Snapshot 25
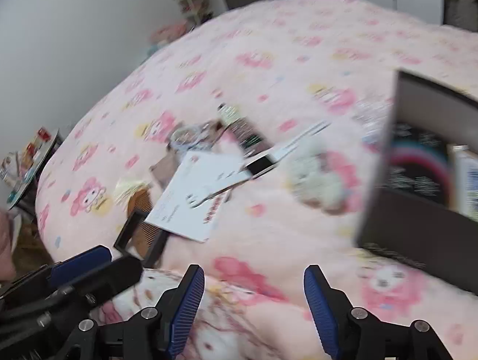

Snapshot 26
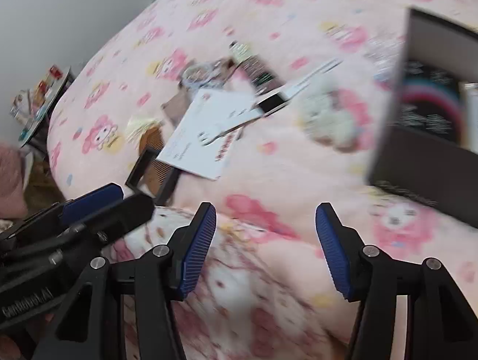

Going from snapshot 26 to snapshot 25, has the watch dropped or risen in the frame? dropped
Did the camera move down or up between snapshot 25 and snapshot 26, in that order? down
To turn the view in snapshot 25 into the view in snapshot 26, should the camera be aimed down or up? down
